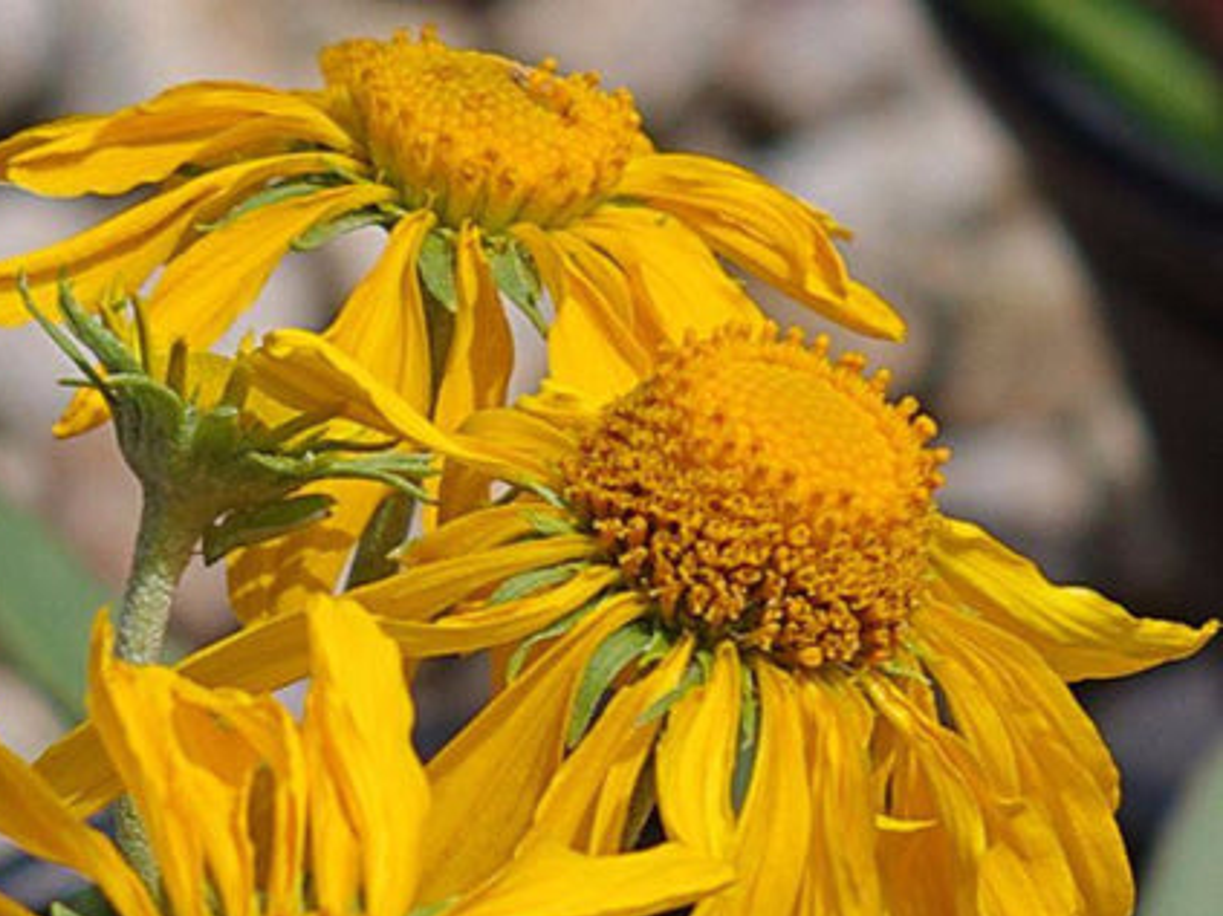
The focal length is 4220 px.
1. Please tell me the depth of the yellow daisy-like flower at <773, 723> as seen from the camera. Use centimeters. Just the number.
24.4
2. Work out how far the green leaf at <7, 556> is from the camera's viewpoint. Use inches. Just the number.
13.5
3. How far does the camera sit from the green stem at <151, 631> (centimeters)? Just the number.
24.4
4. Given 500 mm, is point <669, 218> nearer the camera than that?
yes
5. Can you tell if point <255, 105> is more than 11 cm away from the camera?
yes
